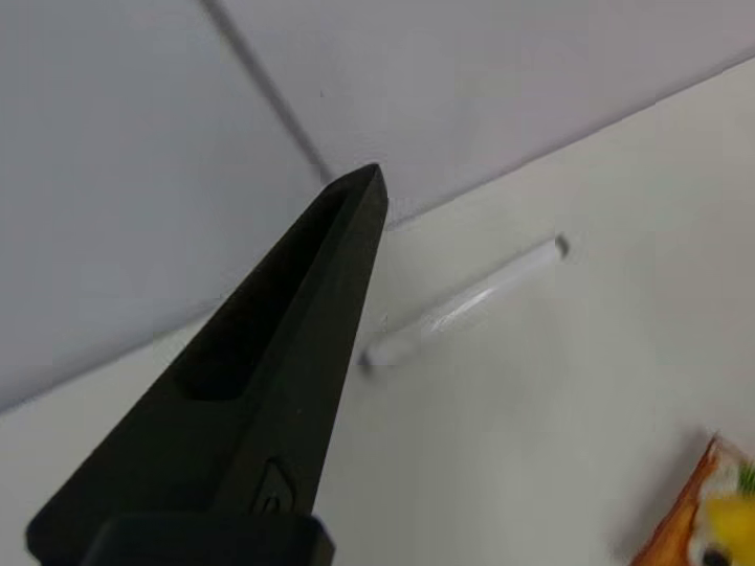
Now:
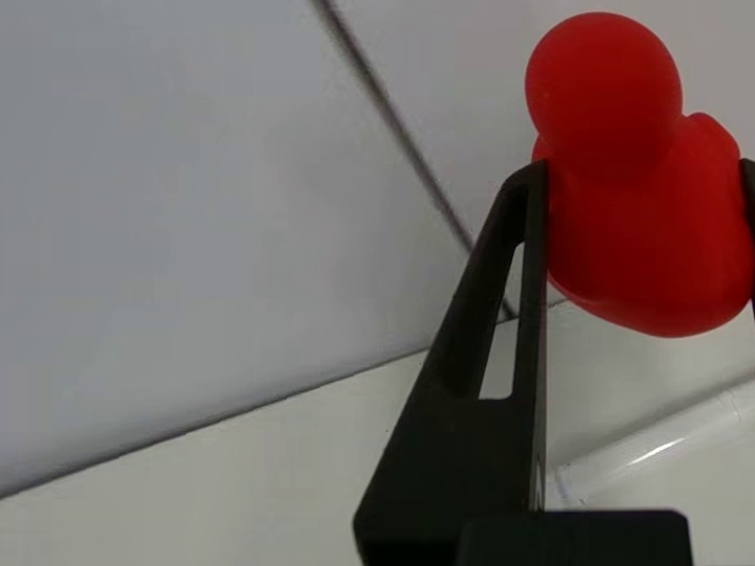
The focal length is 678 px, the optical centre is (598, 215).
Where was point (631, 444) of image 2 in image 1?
[446, 306]
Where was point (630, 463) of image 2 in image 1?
[446, 319]
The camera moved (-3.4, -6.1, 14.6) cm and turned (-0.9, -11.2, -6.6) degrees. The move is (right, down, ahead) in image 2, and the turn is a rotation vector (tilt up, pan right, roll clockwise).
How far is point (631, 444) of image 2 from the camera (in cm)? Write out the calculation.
Match in image 1: (446, 306)
Lens distortion: small
Corrected for the turn = (446, 306) rotated by (0.9, 11.2, 6.6) degrees = (572, 283)
Disparity in y = 283 - 444 = -161 px
Pixels from centre = 283 - 215 = 68 px
Depth = (focal length * move down - pixels from centre * move ahead) / disparity = (678 * (-6.1) - 68 * 14.6) / (-161) = (-4135.8 - 992.8) / (-161) = -5128.6 / (-161) = 31.9 cm
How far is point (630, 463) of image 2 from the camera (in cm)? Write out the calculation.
Match in image 1: (446, 319)
Lens distortion: small
Corrected for the turn = (446, 319) rotated by (0.9, 11.2, 6.6) degrees = (571, 295)
Disparity in y = 295 - 463 = -168 px
Pixels from centre = 295 - 215 = 80 px
Depth = (focal length * move down - pixels from centre * move ahead) / disparity = (678 * (-6.1) - 80 * 14.6) / (-168) = (-4135.8 - 1168) / (-168) = -5303.8 / (-168) = 31.6 cm
